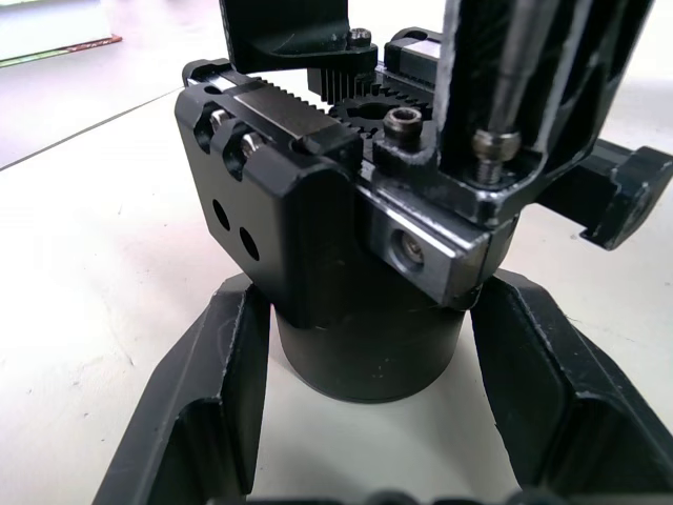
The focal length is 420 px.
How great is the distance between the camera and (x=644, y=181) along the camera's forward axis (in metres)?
0.060

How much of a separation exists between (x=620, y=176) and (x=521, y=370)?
3.4cm

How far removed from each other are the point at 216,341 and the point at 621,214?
0.066m

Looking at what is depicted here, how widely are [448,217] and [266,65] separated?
0.052 meters

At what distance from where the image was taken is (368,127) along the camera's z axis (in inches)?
2.96

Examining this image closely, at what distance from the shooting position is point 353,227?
62mm

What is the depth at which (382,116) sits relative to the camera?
0.079m

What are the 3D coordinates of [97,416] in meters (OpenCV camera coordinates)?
(-0.058, 0.040, 0.099)

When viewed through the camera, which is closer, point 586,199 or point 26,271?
point 586,199

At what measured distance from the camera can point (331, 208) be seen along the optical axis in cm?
5.8

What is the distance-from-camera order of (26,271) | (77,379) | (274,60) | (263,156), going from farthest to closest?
(26,271) > (77,379) > (274,60) > (263,156)

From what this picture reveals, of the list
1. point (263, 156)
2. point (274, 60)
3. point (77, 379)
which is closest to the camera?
point (263, 156)

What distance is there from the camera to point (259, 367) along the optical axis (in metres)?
0.079

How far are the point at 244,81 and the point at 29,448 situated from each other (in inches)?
3.77

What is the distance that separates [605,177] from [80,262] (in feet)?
0.494

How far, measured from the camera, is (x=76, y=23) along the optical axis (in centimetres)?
32.3

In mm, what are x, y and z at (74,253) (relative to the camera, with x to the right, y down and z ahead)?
(-92, 1, 144)

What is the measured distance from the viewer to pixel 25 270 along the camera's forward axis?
14.0cm

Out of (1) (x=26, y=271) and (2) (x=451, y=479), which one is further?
(1) (x=26, y=271)

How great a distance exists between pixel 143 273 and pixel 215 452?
0.086m

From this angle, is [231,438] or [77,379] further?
[77,379]

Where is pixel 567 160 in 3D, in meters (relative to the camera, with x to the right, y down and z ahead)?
(0.033, -0.013, 0.059)

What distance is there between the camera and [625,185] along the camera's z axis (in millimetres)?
61
